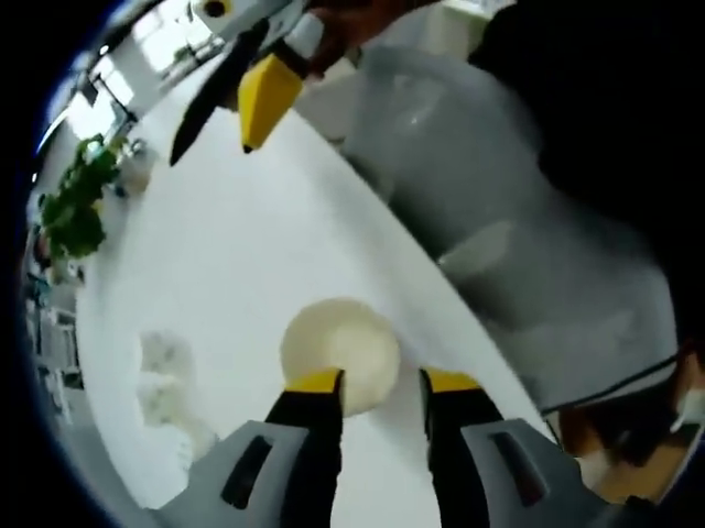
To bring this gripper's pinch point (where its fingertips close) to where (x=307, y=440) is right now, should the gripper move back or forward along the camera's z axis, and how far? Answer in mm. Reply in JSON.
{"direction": "back", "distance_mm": 69}

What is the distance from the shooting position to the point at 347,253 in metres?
0.25

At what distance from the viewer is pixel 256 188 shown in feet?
0.95

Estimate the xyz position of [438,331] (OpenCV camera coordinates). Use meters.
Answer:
(0.061, 0.060, 0.220)

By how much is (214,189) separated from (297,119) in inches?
7.39

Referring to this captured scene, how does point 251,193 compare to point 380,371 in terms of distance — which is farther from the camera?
point 251,193

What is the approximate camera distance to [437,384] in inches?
3.64

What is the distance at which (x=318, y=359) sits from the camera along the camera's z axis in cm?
12.3

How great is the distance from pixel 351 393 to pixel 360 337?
3.3 cm

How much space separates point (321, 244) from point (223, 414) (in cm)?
25.0

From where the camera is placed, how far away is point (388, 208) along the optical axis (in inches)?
10.39

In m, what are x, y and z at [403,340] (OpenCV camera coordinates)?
(0.026, 0.068, 0.221)

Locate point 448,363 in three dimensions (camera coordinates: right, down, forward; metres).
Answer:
(0.071, 0.091, 0.211)

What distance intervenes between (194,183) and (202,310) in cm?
25.5

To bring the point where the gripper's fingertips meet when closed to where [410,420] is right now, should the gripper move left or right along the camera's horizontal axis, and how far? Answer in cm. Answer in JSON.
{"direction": "right", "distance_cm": 3.5}

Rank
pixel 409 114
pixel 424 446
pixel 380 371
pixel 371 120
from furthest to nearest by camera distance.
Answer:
pixel 371 120
pixel 409 114
pixel 424 446
pixel 380 371

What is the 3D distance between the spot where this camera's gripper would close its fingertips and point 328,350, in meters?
0.03

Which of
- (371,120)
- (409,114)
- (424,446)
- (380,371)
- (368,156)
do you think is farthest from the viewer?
(368,156)

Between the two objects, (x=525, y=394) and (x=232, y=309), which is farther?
(x=232, y=309)

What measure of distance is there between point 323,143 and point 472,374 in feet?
1.16

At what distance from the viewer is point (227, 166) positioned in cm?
31.6

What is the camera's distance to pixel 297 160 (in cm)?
29.9

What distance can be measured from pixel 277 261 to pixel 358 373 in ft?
0.60

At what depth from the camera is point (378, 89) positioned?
21.0 cm

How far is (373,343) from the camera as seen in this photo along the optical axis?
0.408ft

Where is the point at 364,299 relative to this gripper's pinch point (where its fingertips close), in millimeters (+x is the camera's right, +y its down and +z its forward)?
(-11, -21, 111)

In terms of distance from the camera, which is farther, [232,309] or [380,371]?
[232,309]
